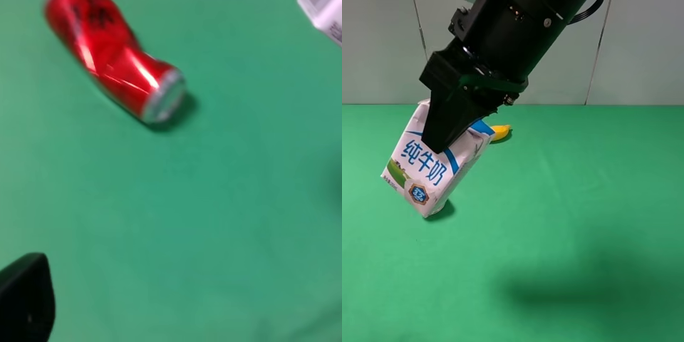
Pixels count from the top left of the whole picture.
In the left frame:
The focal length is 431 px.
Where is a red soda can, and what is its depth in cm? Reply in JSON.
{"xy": [112, 57], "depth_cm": 35.3}
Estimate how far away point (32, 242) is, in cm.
32.2
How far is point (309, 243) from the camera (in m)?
0.37
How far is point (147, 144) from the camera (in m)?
0.38
